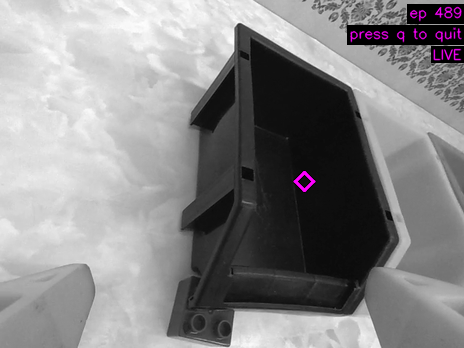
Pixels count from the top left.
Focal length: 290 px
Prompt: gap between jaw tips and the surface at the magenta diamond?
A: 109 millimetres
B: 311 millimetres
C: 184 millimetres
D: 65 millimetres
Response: C: 184 millimetres

